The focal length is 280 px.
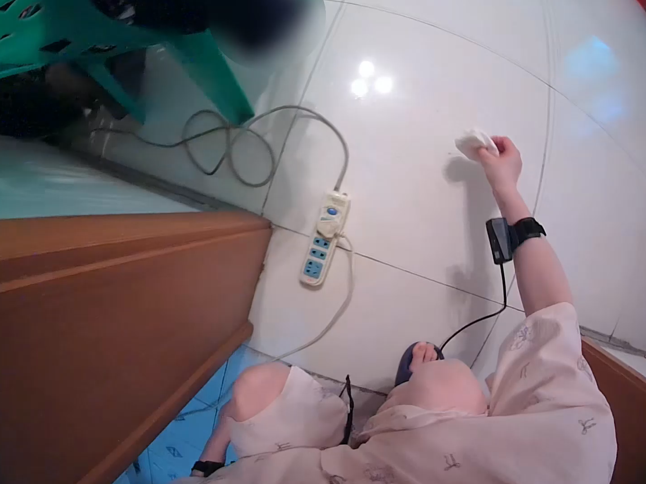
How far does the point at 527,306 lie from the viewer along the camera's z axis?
1.043 feet

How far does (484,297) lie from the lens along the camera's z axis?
54.2 centimetres

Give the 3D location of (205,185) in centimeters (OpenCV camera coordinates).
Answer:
(-26.9, -12.8, 58.2)

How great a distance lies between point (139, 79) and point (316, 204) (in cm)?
62.9

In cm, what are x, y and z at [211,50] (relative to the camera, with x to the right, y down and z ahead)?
(-18.8, -32.6, 35.9)

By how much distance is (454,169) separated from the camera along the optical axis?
511mm

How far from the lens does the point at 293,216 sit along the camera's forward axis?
57.0cm

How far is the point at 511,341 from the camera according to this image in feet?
0.904

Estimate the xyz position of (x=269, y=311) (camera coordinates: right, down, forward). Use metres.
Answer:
(-0.119, 0.155, 0.595)

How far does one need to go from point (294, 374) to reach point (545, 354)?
0.281m

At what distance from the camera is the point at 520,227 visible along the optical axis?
35.3cm

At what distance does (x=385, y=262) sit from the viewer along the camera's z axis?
573mm

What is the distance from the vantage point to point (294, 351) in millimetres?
599

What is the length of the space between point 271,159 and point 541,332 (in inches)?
22.40

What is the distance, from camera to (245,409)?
0.269m
